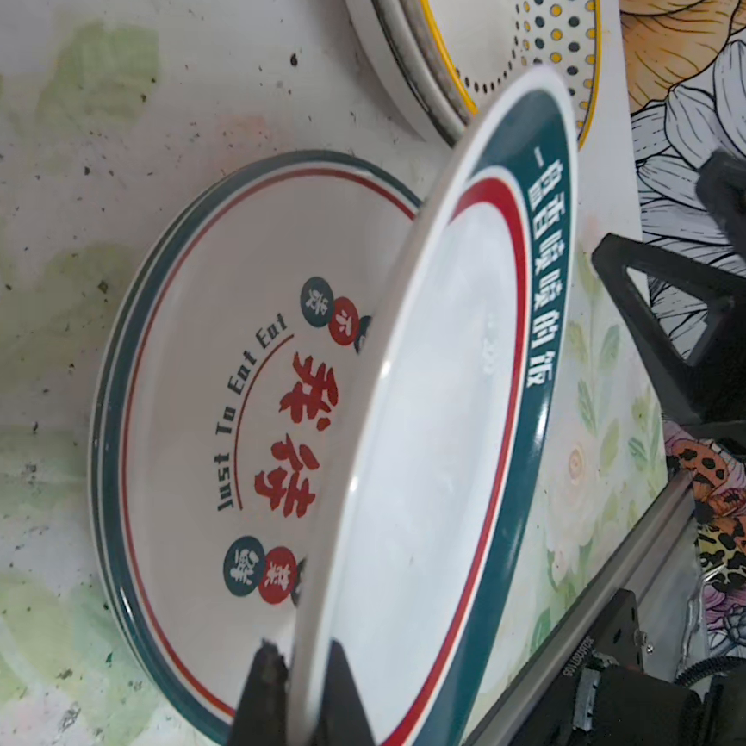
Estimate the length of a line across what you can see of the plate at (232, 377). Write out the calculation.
Real span ≈ 15.6 cm
Edge pixels: (149, 672), (299, 153)
Span in pixels = sqrt((299 - 149)^2 + (672 - 153)^2) = 540 px
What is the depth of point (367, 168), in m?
0.222
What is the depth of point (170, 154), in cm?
19.9
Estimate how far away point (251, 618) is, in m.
0.201
